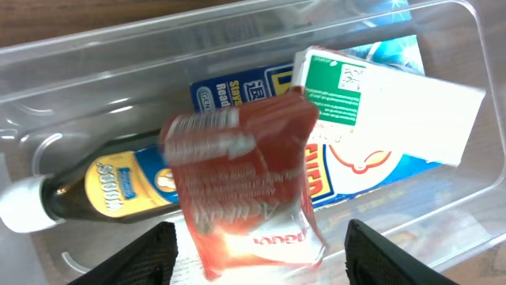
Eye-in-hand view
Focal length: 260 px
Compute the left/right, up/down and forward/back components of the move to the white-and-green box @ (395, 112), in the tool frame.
It's 86 mm right, 21 mm up and 78 mm forward.
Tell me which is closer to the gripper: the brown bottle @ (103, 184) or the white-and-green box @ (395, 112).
Nearer: the brown bottle
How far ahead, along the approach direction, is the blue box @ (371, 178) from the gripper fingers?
65 mm forward.
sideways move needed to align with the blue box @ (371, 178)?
Just about 74 mm right.
